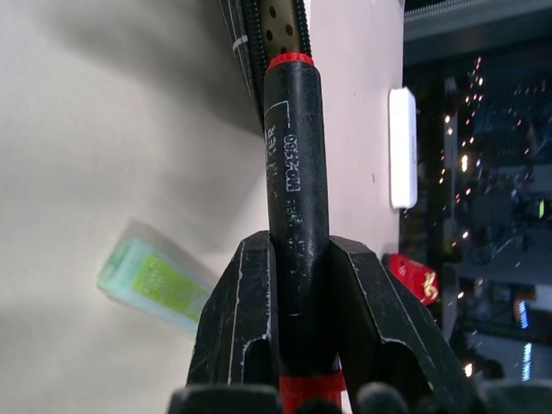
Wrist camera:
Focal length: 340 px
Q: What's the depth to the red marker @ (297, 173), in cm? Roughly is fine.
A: The camera is 9 centimetres from the red marker @ (297, 173).
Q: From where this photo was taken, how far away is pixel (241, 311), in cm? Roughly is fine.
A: 6 centimetres, roughly.
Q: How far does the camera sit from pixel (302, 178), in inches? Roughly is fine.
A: Close to 4 inches.
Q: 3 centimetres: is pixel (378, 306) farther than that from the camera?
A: yes
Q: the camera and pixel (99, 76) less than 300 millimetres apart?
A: yes
